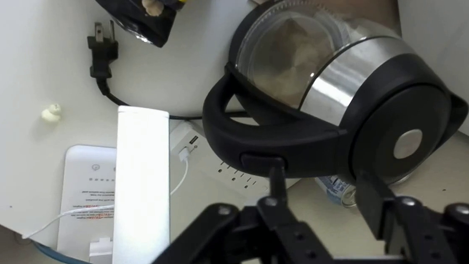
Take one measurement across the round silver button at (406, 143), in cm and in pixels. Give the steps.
Physical size ≈ 2.7 cm
Edge pixels: (394, 156), (420, 130)
Size in pixels = √((420 - 394)² + (156 - 130)²) = 37 px
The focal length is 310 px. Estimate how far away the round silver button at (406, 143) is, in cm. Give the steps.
Depth = focal length · physical size / size in pixels = 310 · 2.7 / 37 = 22.6 cm
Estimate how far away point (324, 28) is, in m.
0.283
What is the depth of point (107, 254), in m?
0.416
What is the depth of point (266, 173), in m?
0.236
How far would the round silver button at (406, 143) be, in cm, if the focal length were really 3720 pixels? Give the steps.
Depth = focal length · physical size / size in pixels = 3720 · 2.7 / 37 = 271.5 cm
